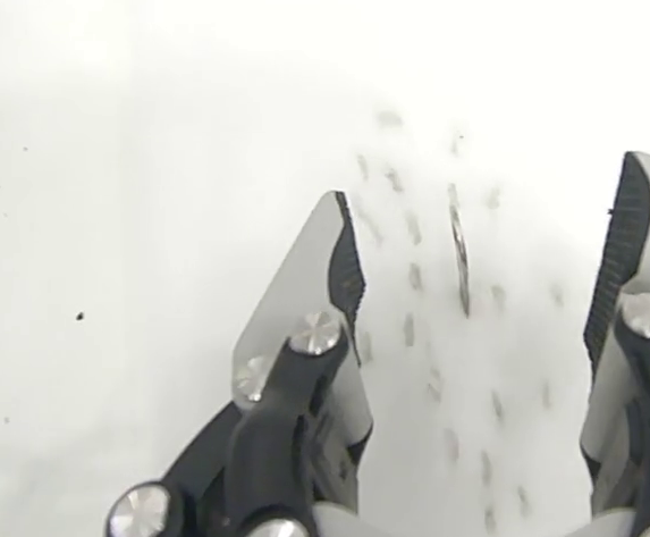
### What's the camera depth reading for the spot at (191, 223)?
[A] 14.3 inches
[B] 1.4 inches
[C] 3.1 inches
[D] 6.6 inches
[D]

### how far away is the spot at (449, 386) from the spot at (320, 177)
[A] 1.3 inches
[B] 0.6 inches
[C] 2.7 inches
[C]

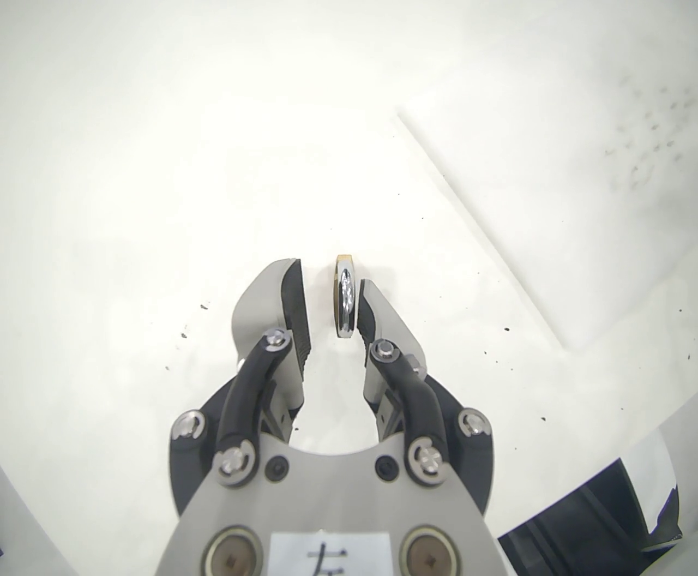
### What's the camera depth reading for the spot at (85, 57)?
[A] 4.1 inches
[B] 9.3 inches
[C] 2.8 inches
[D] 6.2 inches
[D]

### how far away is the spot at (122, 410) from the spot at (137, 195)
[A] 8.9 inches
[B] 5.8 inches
[B]

